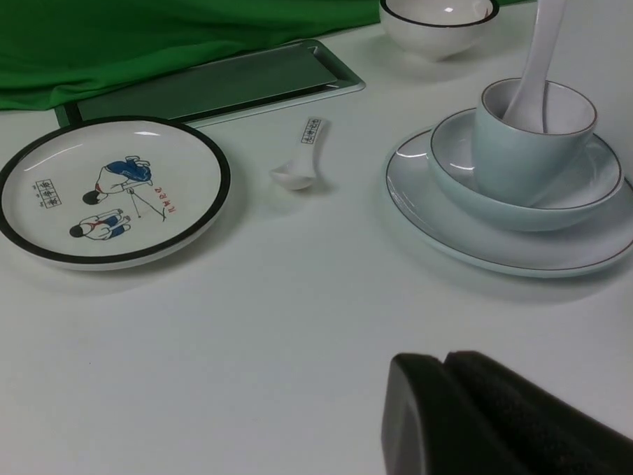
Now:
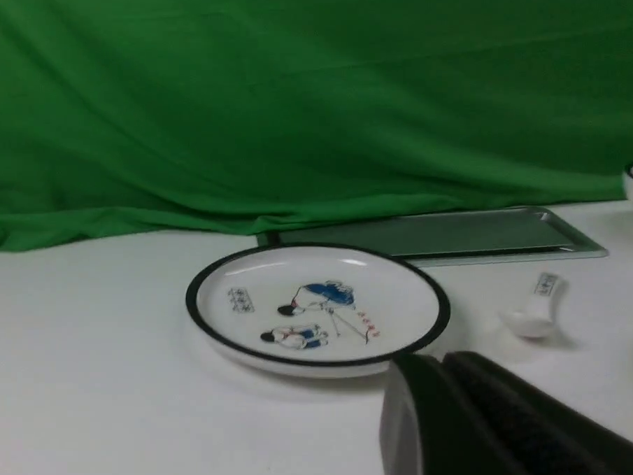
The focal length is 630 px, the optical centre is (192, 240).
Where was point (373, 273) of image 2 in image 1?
[166, 143]
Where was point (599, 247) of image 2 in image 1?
[358, 80]
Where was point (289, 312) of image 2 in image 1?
[94, 199]
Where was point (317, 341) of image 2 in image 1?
[121, 227]
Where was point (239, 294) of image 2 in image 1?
[45, 186]
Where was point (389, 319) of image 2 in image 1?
[182, 191]
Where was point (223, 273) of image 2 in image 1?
[24, 169]
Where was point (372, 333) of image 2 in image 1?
[168, 209]
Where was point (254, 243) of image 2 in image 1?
[53, 122]
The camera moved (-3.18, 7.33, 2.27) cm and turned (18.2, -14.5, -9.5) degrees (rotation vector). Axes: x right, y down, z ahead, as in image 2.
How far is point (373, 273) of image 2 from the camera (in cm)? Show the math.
In image 1: (166, 143)
Lens distortion: small
Corrected for the turn = (166, 143) rotated by (-18.2, 14.5, 9.5) degrees = (328, 356)
Parallax in y = 356 - 273 = 83 px
Pixels from centre = 356 - 240 = 116 px
Depth = (focal length × move down - pixels from centre × move ahead) / parallax = (630 × 7.33 - 116 × 2.27) / 83 = (4617.9 - 263.32) / 83 = 4354.58 / 83 = 52.5 cm
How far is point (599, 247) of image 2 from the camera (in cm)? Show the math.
In image 1: (358, 80)
Lens distortion: small
Corrected for the turn = (358, 80) rotated by (-18.2, 14.5, 9.5) degrees = (549, 324)
Parallax in y = 324 - 247 = 77 px
Pixels from centre = 324 - 240 = 84 px
Depth = (focal length × move down - pixels from centre × move ahead) / parallax = (630 × 7.33 - 84 × 2.27) / 77 = (4617.9 - 190.68) / 77 = 4427.22 / 77 = 57.5 cm
